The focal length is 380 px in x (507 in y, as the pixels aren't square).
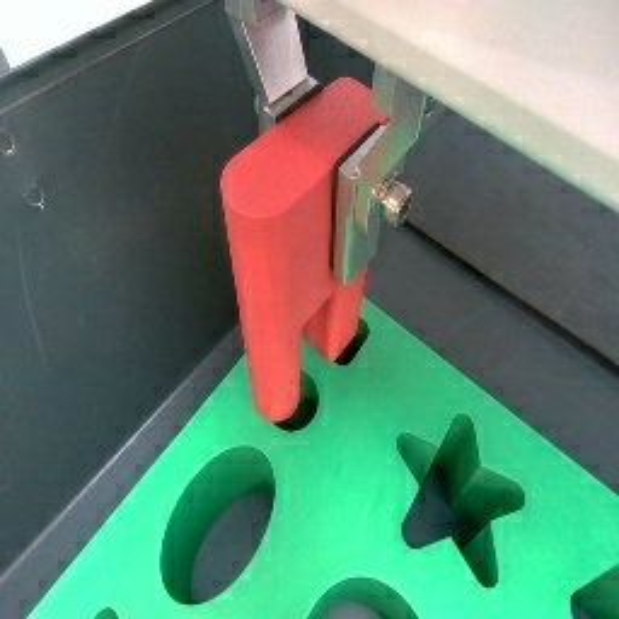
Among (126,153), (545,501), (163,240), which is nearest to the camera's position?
(545,501)

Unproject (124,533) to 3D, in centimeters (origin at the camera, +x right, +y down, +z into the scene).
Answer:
(-7.6, 7.2, 16.0)

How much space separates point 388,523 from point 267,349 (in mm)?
79

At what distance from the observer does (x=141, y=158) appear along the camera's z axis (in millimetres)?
196

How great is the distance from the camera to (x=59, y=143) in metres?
0.168

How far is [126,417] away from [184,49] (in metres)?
0.161

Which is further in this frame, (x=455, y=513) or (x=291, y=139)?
(x=455, y=513)

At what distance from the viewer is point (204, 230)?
0.235 meters

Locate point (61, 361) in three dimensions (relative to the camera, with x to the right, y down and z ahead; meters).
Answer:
(-0.125, 0.020, 0.194)

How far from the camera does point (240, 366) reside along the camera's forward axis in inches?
7.78

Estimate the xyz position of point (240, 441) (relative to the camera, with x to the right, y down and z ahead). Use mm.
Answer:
(-29, 47, 178)

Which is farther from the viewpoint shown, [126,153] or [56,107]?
[126,153]

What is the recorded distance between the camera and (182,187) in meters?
0.217

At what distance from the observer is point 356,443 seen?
17.7cm

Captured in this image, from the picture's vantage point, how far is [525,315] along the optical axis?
0.895 ft

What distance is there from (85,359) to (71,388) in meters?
0.014

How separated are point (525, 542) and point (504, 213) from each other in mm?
179

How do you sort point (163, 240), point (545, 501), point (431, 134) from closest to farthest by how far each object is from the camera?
point (545, 501) → point (163, 240) → point (431, 134)

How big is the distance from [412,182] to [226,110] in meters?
0.160

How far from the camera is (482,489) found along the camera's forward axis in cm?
18.1

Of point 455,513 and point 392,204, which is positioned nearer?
point 392,204

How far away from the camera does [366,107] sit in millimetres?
121

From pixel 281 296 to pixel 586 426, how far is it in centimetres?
22.1
